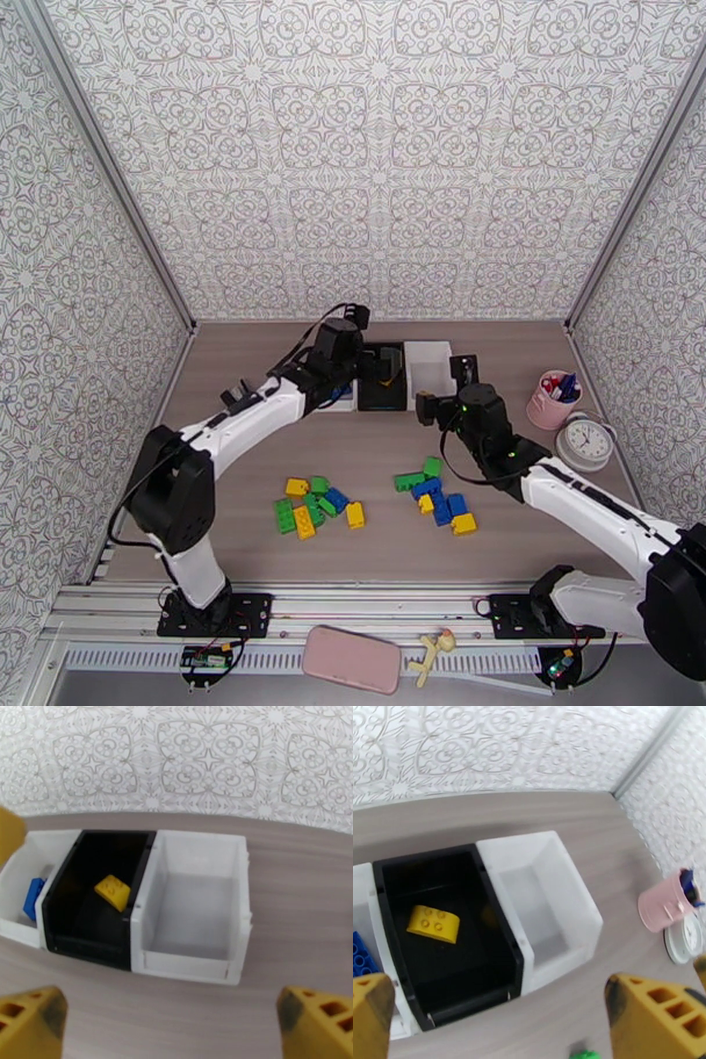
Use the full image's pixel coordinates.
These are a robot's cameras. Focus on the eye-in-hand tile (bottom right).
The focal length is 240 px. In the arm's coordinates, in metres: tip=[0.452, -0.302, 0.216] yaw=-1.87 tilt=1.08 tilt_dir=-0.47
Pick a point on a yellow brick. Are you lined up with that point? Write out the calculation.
Yellow brick: at (432, 924)
Where the gripper would land, going straight down: (448, 1003)
Error right in the image ~ -0.022 m
Error up in the image ~ 0.093 m
Image right, in the arm's axes = (cos(yaw), sin(yaw)) = (cos(-1.87), sin(-1.87)) = (-0.295, -0.956)
Image up, in the arm's axes = (-sin(yaw), cos(yaw)) = (0.956, -0.295)
Move = error right * image right + error up * image up = -0.022 * (-0.295, -0.956) + 0.093 * (0.956, -0.295) = (0.095, -0.006) m
New position = tip + move = (0.452, -0.302) + (0.095, -0.006) = (0.547, -0.308) m
Distance to move = sqrt(0.095**2 + (-0.006)**2) = 0.095 m
Lined up (within 0.02 m)? 0.095 >= 0.02, so no
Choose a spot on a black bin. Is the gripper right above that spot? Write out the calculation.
Black bin: at (454, 967)
Where the gripper would land, going straight down: (448, 1003)
Error right in the image ~ 0.012 m
Error up in the image ~ 0.047 m
Image right, in the arm's axes = (cos(yaw), sin(yaw)) = (cos(-1.87), sin(-1.87)) = (-0.295, -0.956)
Image up, in the arm's axes = (-sin(yaw), cos(yaw)) = (0.956, -0.295)
Move = error right * image right + error up * image up = 0.012 * (-0.295, -0.956) + 0.047 * (0.956, -0.295) = (0.041, -0.025) m
New position = tip + move = (0.452, -0.302) + (0.041, -0.025) = (0.493, -0.327) m
Distance to move = sqrt(0.041**2 + (-0.025)**2) = 0.048 m
Lined up (within 0.02 m)? 0.048 >= 0.02, so no
